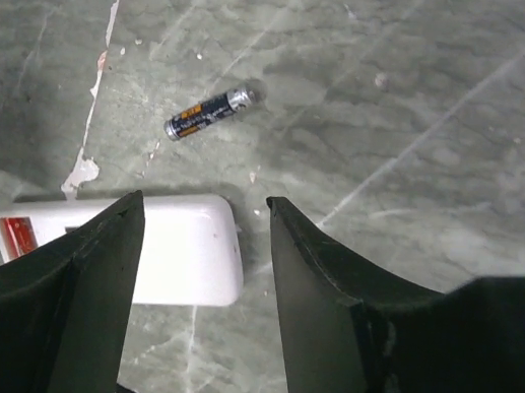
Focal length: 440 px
(1) Estimate how far from the lens the battery is. No need to be exact.
Solution: 184 millimetres
(2) Estimate the left/right move needed to align the gripper with the battery. No need to be exact.
Solution: right 8 millimetres
